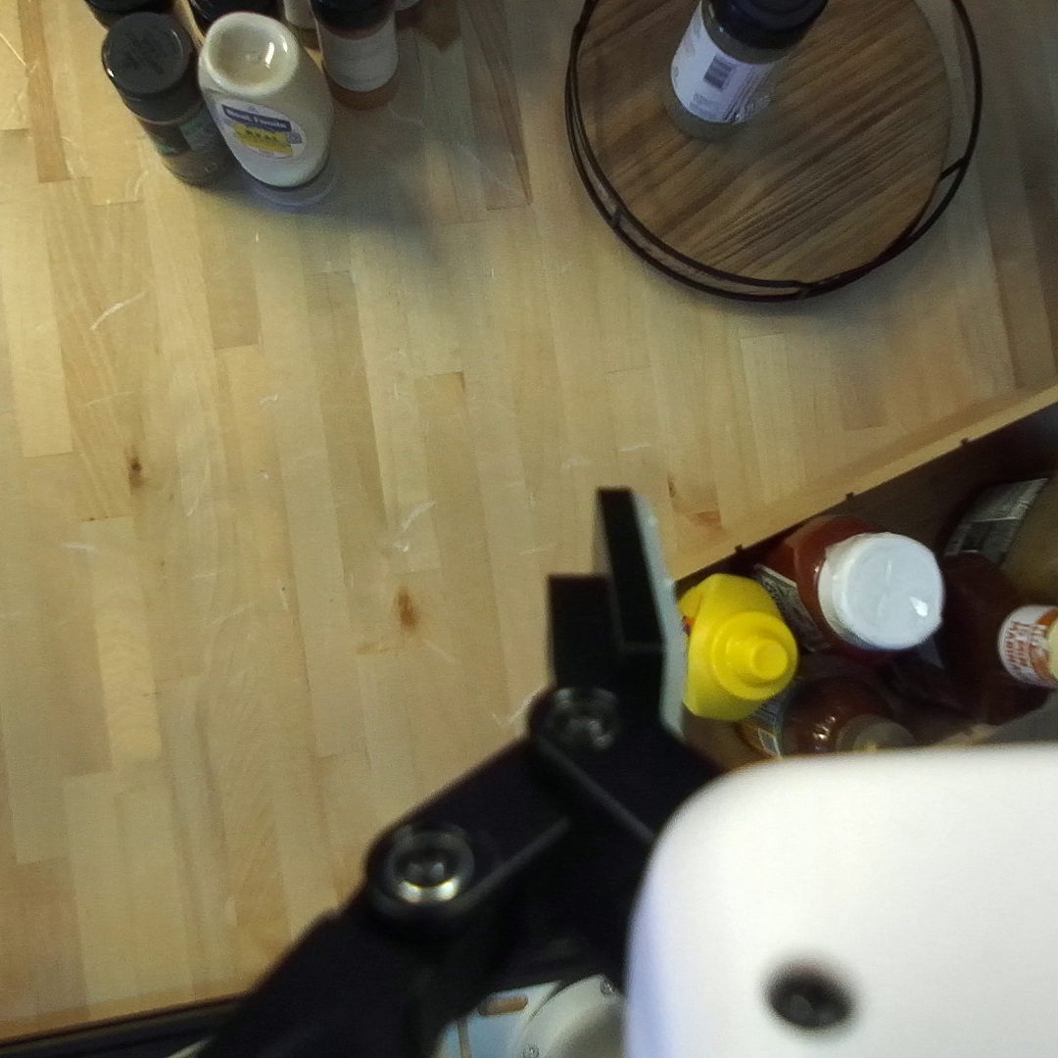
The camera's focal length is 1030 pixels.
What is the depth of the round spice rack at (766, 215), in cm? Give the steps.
Real size ≈ 24.5 cm
Edge pixels: (571, 150), (973, 150)
Size in the image = 973 - 571 = 402 px
Depth = focal length × real size / size in the image = 1030 × 24.5 / 402 = 62.8 cm
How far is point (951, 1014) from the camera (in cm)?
6.8
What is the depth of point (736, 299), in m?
0.613
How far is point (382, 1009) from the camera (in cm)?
9.0
